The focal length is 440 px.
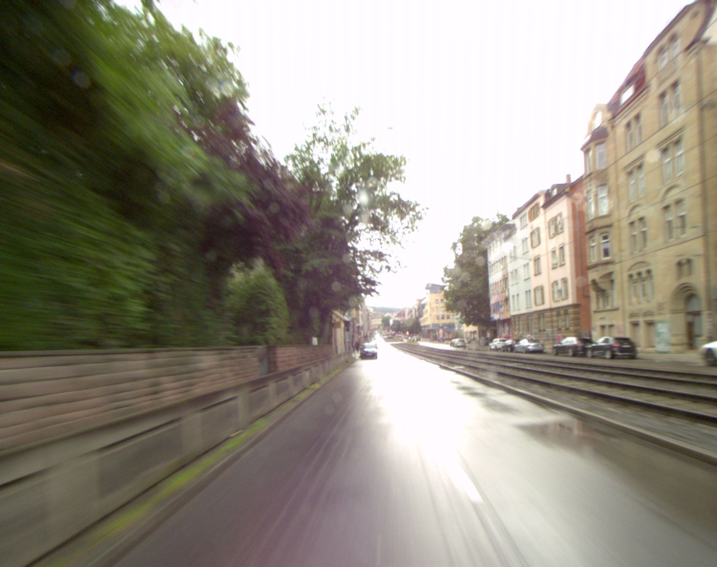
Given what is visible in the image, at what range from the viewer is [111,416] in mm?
7285

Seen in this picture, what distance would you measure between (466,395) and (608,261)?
26.7 m

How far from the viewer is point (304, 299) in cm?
3392

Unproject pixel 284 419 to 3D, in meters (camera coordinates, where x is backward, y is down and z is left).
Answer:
(-9.16, 2.88, 1.52)

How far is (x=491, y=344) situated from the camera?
66.0 meters

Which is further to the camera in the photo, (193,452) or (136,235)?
(136,235)

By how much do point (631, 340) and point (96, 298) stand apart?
28542 mm

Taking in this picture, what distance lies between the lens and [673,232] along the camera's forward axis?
2728 centimetres

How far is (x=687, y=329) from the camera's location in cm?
2571

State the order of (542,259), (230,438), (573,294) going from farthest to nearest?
(542,259) > (573,294) > (230,438)

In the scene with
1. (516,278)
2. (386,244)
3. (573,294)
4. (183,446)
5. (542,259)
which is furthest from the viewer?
(516,278)

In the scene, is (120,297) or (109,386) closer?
(109,386)

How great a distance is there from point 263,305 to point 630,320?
26.5m

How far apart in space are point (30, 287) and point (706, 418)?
11460 mm

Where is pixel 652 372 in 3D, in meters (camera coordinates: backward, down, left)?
(-15.65, 3.34, -11.11)

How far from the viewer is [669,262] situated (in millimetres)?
27008

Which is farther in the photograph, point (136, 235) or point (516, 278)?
point (516, 278)

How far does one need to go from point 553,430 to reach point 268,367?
13.7 metres

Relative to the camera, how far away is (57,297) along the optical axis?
22.6 feet

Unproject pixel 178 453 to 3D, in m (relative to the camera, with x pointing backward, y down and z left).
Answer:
(-5.02, 1.95, 2.05)

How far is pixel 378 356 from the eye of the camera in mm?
41911

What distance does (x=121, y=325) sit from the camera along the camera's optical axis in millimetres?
8521

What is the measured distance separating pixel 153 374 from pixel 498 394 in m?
9.71
